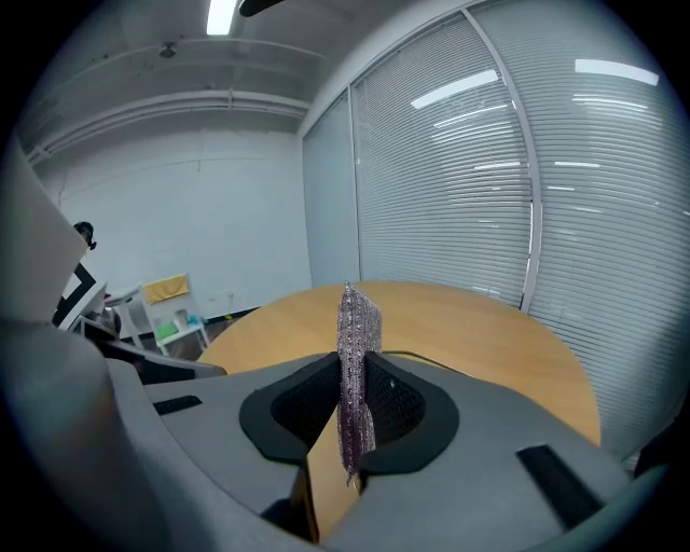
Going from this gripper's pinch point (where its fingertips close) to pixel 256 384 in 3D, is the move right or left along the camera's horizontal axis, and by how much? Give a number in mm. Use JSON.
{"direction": "left", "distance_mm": 34}

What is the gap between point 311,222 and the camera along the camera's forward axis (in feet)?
6.304

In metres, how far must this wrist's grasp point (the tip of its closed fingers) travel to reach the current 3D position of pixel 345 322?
0.020

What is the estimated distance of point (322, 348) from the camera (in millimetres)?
367

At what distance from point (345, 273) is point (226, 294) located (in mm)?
1553

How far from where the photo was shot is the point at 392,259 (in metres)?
1.001

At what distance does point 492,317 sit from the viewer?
425 mm

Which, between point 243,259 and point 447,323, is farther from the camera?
point 243,259

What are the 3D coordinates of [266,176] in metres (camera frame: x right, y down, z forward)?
(-1.074, -1.262, 1.765)

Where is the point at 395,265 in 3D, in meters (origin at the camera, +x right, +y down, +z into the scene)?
(0.277, -0.056, 0.996)

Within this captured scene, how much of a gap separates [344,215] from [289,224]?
101.3cm

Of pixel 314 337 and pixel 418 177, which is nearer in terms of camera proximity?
pixel 314 337

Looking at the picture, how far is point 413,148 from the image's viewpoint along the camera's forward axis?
2.359ft

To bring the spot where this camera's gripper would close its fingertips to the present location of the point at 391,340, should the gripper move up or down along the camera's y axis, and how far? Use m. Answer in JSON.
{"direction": "down", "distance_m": 0.113}

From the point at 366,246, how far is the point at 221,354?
3.451 feet

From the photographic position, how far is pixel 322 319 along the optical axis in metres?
0.511

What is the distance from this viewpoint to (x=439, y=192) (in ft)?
2.231

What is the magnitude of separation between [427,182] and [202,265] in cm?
234.9

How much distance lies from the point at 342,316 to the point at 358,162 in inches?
51.18

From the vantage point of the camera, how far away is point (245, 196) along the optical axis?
168.9 centimetres

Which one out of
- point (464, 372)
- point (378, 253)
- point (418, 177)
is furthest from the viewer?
point (378, 253)

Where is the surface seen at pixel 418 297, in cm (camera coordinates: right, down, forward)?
(28.7, 9.4, 65.4)

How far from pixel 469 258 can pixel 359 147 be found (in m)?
1.070

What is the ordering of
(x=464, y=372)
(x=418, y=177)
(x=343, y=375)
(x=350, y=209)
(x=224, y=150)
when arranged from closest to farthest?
1. (x=343, y=375)
2. (x=464, y=372)
3. (x=418, y=177)
4. (x=350, y=209)
5. (x=224, y=150)

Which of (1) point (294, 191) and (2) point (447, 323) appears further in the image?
(1) point (294, 191)

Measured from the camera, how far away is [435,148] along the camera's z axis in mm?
628

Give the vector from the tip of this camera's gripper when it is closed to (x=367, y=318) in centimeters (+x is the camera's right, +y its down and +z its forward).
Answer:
(1.9, -2.2, 0.6)
